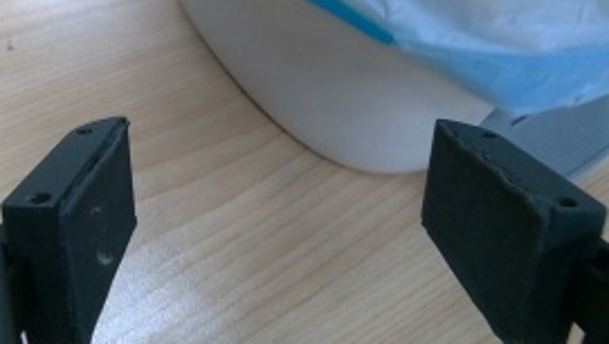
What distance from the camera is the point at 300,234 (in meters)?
0.177

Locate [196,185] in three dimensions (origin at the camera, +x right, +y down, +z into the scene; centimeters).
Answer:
(-4.0, 0.5, 17.8)

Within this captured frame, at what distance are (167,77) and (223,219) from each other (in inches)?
2.77

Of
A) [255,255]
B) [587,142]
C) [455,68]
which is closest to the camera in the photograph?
[455,68]

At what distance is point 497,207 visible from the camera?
8.8cm

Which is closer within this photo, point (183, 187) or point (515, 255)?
point (515, 255)

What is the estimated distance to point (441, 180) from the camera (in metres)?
0.105

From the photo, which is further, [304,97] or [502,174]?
[304,97]

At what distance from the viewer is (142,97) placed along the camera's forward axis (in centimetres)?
19.4

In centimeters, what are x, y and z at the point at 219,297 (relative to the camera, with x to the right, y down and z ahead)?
(-2.8, 4.1, 15.8)

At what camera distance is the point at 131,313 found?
0.149 m

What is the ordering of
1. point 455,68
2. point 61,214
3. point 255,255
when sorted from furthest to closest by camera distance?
point 255,255 → point 455,68 → point 61,214

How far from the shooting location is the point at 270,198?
0.182 m

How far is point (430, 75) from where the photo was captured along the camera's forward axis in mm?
140

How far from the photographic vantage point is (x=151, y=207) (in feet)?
0.555

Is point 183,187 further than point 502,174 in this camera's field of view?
Yes

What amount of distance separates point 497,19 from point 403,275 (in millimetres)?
95

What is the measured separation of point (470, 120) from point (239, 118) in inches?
3.44

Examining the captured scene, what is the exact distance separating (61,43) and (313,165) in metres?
0.121

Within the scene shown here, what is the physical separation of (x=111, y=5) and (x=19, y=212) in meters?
0.178

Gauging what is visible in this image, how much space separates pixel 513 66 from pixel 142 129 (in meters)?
0.130

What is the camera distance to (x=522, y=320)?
3.28 inches

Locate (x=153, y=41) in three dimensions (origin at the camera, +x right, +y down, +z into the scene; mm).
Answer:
(-68, -59, 212)
